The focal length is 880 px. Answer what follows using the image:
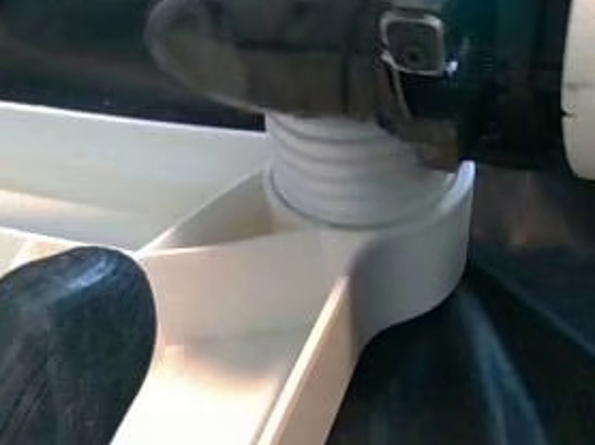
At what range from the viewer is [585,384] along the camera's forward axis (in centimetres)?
20.5

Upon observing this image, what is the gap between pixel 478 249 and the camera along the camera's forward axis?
0.816 ft

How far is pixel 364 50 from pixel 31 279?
3.96 inches

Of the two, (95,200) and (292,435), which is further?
(95,200)

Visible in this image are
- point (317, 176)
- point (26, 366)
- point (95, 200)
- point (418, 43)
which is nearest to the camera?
point (26, 366)

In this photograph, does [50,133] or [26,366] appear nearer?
[26,366]

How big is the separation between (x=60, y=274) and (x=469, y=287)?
16.5cm

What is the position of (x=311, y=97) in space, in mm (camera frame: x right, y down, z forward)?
(3, -26, 181)

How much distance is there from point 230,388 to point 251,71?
0.076 metres

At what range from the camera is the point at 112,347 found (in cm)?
8.9

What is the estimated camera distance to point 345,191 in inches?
8.12

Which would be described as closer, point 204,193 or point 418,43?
point 418,43

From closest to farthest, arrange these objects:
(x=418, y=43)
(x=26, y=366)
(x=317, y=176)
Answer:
(x=26, y=366) < (x=418, y=43) < (x=317, y=176)

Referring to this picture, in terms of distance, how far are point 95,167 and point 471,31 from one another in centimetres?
13.8

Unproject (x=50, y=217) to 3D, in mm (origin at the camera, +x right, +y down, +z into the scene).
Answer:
(-76, -2, 273)

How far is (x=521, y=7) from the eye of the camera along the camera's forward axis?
162 mm

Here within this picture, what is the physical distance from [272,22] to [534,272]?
107 millimetres

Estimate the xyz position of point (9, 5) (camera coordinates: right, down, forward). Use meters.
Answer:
(-0.140, -0.106, 0.427)

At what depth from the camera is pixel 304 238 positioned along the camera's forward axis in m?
0.211

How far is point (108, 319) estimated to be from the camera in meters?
0.088

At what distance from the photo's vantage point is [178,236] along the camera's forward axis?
21.9cm

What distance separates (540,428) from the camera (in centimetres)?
19.9

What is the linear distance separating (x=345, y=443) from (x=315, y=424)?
0.053ft
